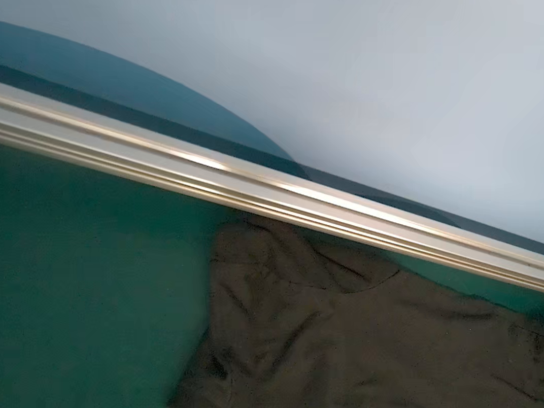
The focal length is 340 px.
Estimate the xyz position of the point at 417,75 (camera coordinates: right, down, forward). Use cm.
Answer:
(9.9, -8.1, 22.0)

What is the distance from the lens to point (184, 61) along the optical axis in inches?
10.21

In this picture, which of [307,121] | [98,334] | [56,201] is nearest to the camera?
[307,121]

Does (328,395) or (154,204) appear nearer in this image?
(328,395)

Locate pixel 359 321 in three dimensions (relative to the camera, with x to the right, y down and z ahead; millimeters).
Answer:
(96, 119, 350)

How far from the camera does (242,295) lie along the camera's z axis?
0.340m

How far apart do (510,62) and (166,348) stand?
336mm

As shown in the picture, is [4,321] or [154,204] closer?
[4,321]

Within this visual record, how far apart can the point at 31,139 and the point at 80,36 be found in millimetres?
84

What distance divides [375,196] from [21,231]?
0.319 m

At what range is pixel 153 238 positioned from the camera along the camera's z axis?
1.150 feet

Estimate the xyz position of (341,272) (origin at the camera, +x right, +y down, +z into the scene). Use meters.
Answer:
(0.079, 0.072, 0.366)

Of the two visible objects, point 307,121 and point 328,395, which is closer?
point 307,121

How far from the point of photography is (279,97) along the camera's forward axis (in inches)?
10.54

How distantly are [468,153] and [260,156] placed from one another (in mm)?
191

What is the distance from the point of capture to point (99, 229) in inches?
13.61

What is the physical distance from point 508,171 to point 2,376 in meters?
0.439

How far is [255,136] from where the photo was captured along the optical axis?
315 mm

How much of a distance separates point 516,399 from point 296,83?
413 mm

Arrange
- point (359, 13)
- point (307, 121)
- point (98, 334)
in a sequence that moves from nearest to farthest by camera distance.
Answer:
point (359, 13) → point (307, 121) → point (98, 334)

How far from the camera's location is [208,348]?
1.044 ft

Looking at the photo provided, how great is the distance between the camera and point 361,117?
0.875 ft

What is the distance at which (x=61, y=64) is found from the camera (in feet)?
0.944
